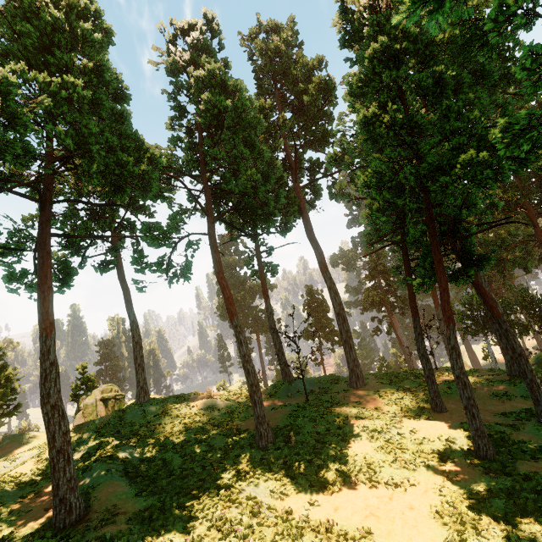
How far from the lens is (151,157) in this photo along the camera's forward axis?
1451cm

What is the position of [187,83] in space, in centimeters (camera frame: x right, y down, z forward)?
(-586, -1317, 1903)

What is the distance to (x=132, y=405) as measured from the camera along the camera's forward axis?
68.7 ft

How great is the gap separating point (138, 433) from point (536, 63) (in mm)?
24828

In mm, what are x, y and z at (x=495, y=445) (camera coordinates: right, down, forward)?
(10877, 8460, 13109)

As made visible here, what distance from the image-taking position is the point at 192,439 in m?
16.4

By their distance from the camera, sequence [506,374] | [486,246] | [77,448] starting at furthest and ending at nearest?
[486,246]
[506,374]
[77,448]

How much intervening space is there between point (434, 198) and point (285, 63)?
23109 millimetres

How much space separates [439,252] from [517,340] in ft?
23.9

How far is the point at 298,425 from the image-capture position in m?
17.2

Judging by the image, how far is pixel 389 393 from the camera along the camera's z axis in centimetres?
2142

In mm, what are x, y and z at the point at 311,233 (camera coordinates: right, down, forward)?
(3906, -3659, 26312)

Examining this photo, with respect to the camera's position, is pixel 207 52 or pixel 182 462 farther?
pixel 207 52

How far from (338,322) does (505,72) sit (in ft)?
73.4

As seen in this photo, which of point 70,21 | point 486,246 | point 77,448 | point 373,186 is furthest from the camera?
point 486,246

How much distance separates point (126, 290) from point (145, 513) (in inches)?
651

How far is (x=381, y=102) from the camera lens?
13570 mm

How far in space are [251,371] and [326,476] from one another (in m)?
6.26

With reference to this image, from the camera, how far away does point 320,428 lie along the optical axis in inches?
653

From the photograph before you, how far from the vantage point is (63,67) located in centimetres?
1290

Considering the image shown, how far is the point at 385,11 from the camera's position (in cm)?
1272

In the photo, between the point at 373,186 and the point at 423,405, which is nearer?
the point at 373,186

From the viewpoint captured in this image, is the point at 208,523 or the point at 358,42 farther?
the point at 358,42
